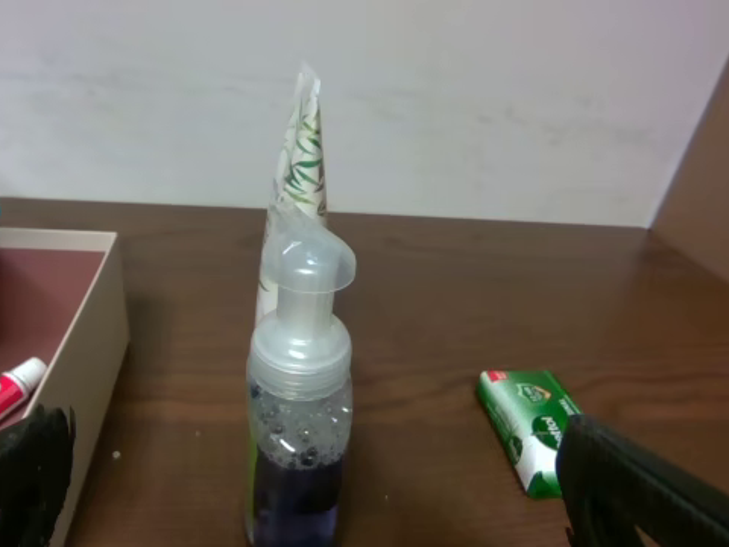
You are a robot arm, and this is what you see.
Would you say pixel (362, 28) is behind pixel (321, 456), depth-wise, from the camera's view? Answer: Yes.
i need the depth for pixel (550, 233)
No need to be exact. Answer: Estimated at 66 centimeters.
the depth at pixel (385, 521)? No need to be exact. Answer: That's 27 centimeters.
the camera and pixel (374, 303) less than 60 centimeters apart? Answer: Yes.
